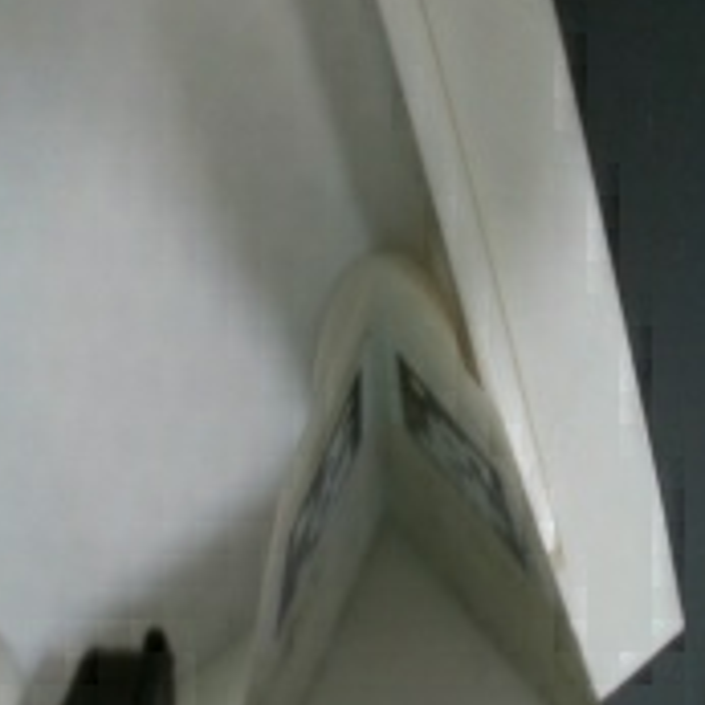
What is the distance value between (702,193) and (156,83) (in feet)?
0.41

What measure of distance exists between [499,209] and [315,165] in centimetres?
4.5

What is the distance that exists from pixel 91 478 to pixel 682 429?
0.14 meters

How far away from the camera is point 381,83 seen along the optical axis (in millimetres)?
142

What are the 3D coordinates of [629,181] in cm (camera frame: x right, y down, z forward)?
(6.4, -2.2, 14.6)

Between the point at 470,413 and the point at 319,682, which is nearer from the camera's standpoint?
the point at 319,682

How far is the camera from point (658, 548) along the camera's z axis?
13.0cm

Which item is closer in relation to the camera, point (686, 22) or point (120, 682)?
point (120, 682)

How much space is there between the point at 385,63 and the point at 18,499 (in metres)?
0.10

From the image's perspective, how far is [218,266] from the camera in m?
0.15

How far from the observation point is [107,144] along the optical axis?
14.4cm

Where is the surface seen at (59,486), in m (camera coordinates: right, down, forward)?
(-0.069, 0.018, 0.157)

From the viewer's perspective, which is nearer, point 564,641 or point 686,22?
point 564,641

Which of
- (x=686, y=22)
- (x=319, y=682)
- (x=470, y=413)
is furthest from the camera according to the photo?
(x=686, y=22)

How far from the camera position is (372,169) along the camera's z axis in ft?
0.47

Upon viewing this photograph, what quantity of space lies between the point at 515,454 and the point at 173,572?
0.279 feet

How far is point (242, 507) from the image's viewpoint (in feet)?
0.52

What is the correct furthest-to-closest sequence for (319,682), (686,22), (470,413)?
1. (686,22)
2. (470,413)
3. (319,682)

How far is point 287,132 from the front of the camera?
0.14m

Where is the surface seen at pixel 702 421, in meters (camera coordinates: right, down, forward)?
(0.087, 0.010, 0.155)

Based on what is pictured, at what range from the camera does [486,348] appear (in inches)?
4.87

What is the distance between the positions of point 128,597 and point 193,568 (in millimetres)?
16

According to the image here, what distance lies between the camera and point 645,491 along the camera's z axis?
12.8 cm
